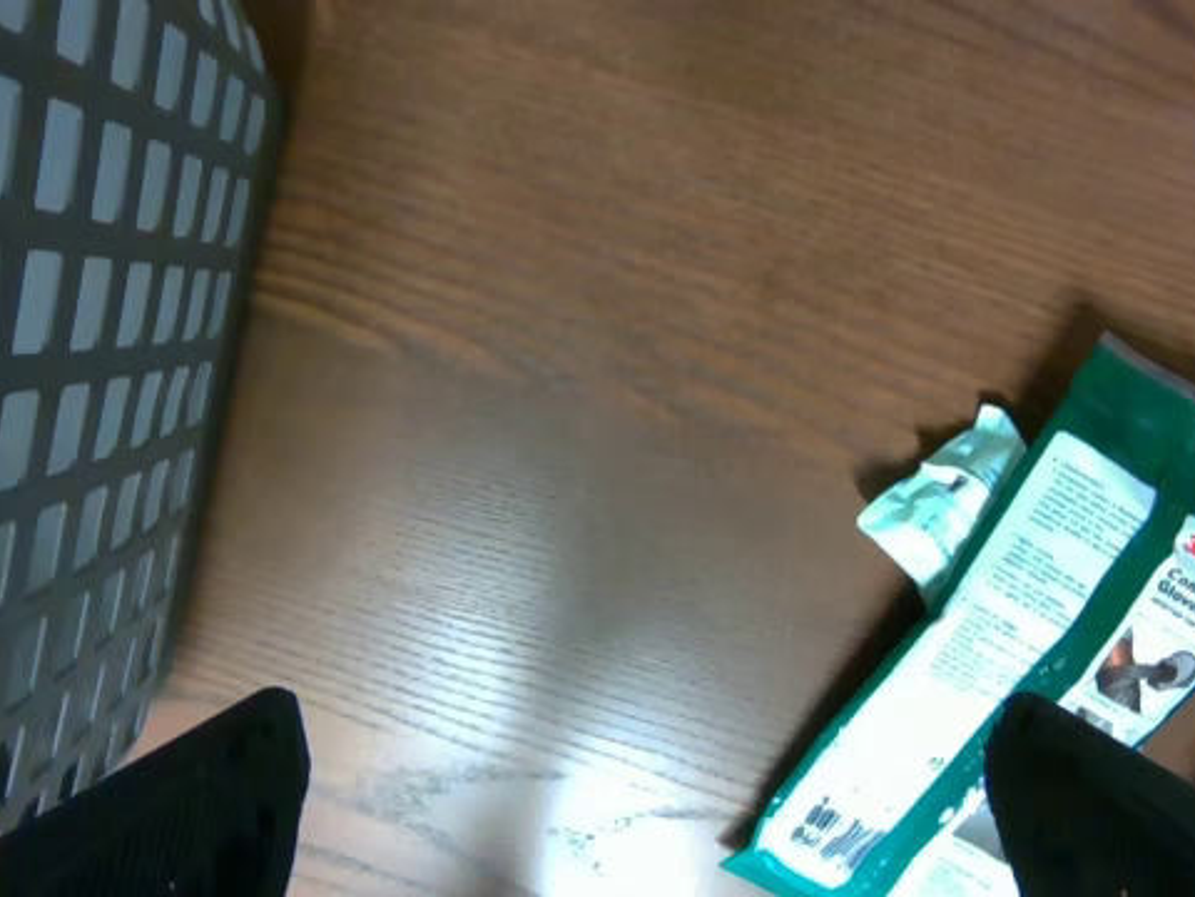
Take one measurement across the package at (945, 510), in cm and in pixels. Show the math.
Real span ≈ 7.6 cm
Opposite edges: (894, 557), (1022, 443)
Span in pixels = √((1022 - 894)² + (557 - 443)²) = 171 px
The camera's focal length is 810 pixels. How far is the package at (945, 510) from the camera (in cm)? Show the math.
Distance from the camera = focal length × real span / span in pixels = 810 × 7.6 / 171 = 36.0 cm
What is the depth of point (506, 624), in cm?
38.8
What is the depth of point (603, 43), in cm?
35.2
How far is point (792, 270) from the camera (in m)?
0.366
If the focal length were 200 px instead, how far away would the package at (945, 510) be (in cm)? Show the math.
Distance from the camera = focal length × real span / span in pixels = 200 × 7.6 / 171 = 8.9 cm
